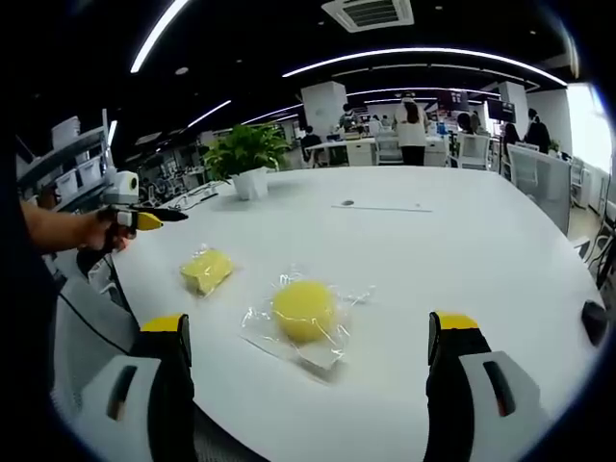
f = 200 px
Operator: Could you figure out which of the spot at pixel (x=425, y=145) and the spot at pixel (x=436, y=192) is farther away?
Robot: The spot at pixel (x=425, y=145)
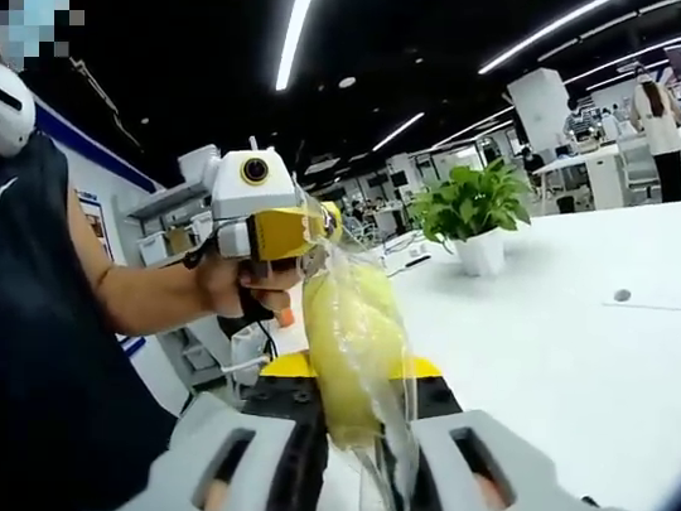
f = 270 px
Operator: Could you figure out which of the spot at pixel (x=550, y=63) and the spot at pixel (x=546, y=273) is farther away?
Robot: The spot at pixel (x=550, y=63)
